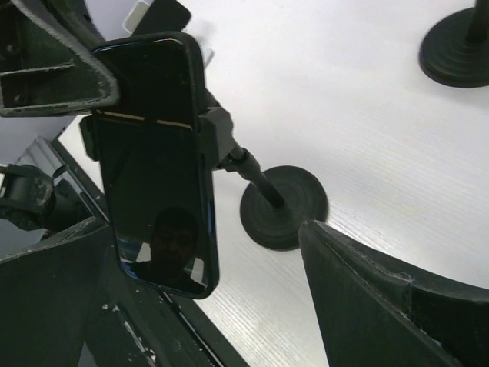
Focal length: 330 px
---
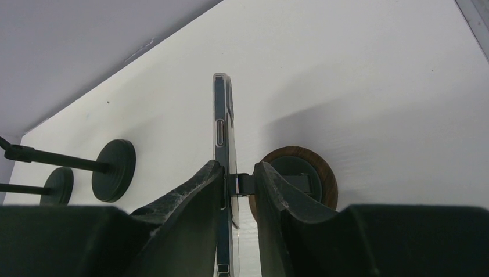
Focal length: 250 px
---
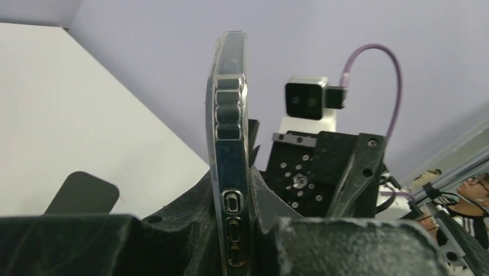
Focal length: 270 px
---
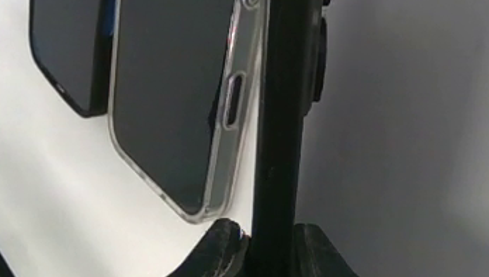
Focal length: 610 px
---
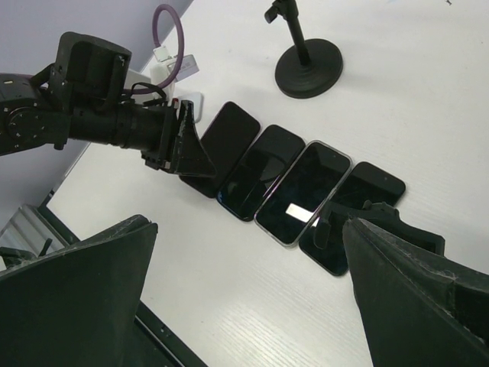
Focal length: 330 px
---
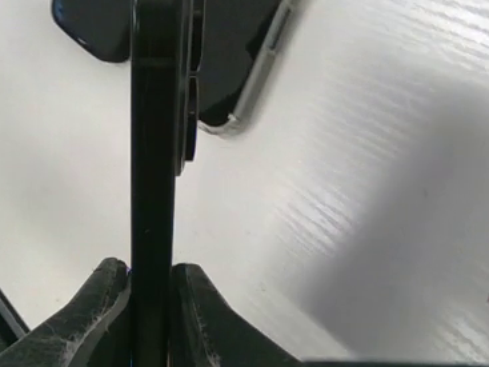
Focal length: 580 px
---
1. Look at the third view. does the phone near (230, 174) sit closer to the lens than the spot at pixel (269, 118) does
yes
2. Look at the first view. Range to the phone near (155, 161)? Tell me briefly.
18.0cm, roughly.
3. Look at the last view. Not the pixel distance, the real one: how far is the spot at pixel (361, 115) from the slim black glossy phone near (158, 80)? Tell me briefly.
Around 14.9cm, point to point.
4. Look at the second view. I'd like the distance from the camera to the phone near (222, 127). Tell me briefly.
Depth: 16.5cm.
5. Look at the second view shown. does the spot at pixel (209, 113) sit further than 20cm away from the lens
yes
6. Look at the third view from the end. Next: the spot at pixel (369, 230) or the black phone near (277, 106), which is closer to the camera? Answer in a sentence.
The black phone near (277, 106) is closer.
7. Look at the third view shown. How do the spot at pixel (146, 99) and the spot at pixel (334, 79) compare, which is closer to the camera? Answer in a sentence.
It looks like the spot at pixel (334, 79) is nearer.
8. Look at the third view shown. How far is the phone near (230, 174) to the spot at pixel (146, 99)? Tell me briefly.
Roughly 79.6cm.
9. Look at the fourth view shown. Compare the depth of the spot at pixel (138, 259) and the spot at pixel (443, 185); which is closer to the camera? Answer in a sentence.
The spot at pixel (443, 185) is nearer.
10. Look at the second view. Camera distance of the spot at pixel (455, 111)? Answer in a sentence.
I'd say 19.9cm.
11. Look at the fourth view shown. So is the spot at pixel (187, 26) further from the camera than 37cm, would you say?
no
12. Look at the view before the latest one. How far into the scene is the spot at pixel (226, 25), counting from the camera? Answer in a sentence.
It's 67.4cm away.
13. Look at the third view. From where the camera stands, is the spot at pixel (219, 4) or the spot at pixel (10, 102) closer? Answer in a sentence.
The spot at pixel (10, 102) is in front.
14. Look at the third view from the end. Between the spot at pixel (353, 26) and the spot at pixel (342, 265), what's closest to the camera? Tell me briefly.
Going with the spot at pixel (342, 265).
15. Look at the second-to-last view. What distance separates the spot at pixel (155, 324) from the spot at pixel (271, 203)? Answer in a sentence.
That's roughly 24.7cm.
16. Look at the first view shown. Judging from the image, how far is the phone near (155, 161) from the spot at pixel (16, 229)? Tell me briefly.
Just about 60.3cm.
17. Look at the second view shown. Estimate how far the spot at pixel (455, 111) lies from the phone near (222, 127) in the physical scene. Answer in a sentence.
The distance is about 18.7cm.
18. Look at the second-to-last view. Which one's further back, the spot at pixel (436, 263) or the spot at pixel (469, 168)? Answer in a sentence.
The spot at pixel (469, 168) is further.
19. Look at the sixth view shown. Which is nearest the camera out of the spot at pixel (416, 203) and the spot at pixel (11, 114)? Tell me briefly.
The spot at pixel (416, 203), it seems.
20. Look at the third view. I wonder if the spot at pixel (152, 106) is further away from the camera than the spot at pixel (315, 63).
yes
